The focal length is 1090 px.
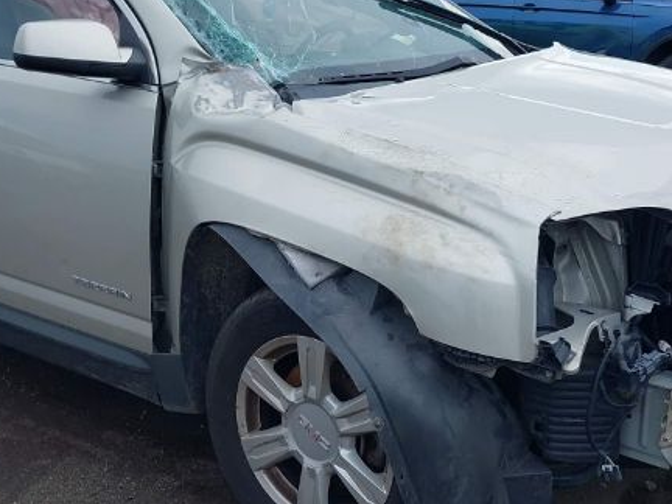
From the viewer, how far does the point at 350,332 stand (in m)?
2.91

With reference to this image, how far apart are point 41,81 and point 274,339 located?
1315mm

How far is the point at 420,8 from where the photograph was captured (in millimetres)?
4379

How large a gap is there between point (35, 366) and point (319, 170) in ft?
7.86

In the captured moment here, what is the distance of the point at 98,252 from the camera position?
3.58 m

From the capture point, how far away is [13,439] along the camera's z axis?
4.17 metres

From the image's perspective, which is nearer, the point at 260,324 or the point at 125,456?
the point at 260,324

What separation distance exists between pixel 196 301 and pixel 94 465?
3.11 feet

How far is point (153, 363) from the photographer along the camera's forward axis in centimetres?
351

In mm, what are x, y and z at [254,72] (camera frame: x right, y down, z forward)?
(-255, -561, 3385)

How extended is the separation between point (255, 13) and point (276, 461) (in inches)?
59.5

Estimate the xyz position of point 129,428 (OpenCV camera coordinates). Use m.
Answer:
(-0.82, 0.70, 4.30)

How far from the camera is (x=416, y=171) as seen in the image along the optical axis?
2.87 meters

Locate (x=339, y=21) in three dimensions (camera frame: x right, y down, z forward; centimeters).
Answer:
(1, -83, 393)

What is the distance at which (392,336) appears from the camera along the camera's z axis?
2912 mm

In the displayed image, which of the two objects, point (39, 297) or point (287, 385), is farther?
point (39, 297)

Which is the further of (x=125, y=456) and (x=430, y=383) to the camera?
(x=125, y=456)

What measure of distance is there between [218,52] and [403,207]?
0.95 m

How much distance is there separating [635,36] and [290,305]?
799 cm

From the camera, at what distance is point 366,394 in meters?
2.86

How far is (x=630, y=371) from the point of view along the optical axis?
2.81 meters
